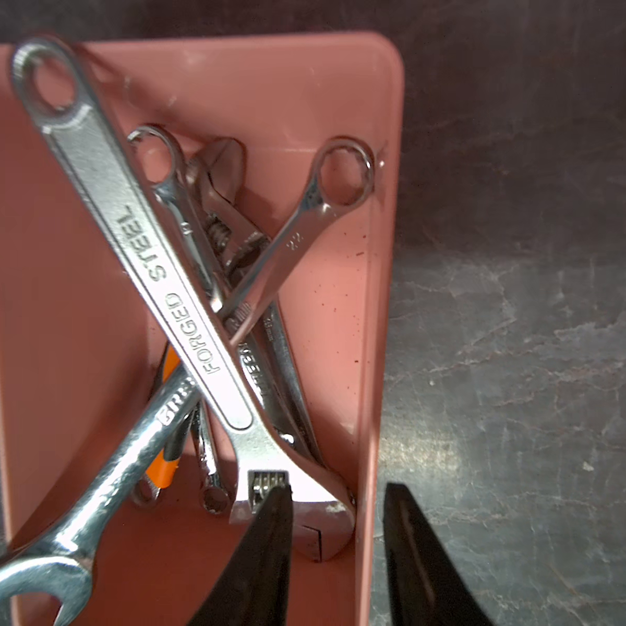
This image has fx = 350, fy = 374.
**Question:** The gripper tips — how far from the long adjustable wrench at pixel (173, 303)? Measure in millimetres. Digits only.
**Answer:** 100

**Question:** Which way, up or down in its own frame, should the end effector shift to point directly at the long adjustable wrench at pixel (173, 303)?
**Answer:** up

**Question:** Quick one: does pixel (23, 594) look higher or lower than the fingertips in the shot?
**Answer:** lower

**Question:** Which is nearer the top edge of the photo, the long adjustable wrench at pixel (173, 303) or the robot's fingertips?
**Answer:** the long adjustable wrench at pixel (173, 303)

